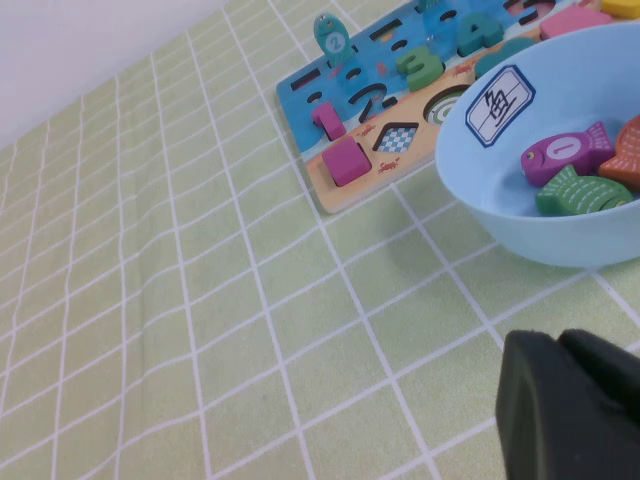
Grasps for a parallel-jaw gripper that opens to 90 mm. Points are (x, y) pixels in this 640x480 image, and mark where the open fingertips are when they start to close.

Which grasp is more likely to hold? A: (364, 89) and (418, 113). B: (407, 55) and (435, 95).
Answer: B

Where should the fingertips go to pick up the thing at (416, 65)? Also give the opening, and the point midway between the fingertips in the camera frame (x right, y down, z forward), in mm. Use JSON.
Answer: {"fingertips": [[402, 108], [442, 42]], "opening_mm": 66, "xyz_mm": [67, -114, 402]}

